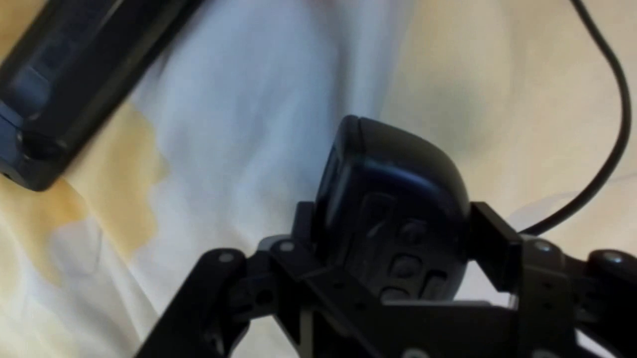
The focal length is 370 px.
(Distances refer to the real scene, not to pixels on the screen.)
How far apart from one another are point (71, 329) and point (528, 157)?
0.950ft

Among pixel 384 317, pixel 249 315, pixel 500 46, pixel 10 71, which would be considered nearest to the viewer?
pixel 384 317

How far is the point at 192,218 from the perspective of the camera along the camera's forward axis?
7.88 inches

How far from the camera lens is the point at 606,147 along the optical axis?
21.9 centimetres

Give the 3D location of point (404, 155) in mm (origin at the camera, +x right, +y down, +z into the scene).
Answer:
(30, -9, 132)

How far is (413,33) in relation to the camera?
0.607ft

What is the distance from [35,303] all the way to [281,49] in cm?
20.0

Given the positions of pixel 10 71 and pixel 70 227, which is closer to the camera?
pixel 10 71

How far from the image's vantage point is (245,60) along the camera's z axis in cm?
17.7

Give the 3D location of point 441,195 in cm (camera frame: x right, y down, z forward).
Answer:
(4.2, 0.5, 12.8)

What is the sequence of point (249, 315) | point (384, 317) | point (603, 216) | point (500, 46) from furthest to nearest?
point (603, 216), point (500, 46), point (249, 315), point (384, 317)

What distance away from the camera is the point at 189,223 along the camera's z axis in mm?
201

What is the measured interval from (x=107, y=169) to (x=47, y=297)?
8.9cm

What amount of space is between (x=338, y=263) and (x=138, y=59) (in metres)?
0.129

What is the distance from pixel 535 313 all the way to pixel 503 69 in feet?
0.505

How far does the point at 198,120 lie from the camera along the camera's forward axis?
184 mm

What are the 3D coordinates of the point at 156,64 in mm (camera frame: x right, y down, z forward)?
(-79, -56, 175)

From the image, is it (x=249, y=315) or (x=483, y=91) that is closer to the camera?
(x=249, y=315)

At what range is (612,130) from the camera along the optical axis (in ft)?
0.709

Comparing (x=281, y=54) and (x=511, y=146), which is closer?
(x=281, y=54)

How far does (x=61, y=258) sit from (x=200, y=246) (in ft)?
0.256

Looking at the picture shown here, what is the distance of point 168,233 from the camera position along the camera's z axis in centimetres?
20.2

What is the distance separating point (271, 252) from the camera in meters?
0.117
